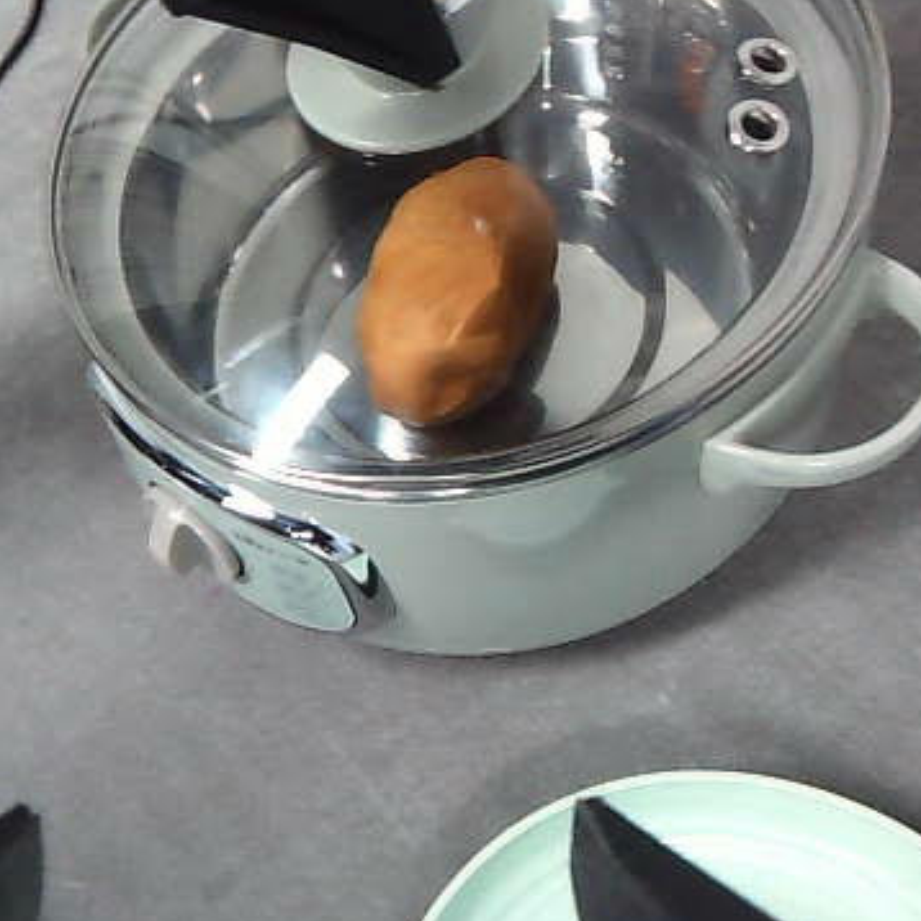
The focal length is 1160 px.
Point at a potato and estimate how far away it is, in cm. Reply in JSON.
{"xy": [461, 281], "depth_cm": 36.0}
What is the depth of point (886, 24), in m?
0.486
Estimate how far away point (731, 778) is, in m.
0.355
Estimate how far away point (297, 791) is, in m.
0.410
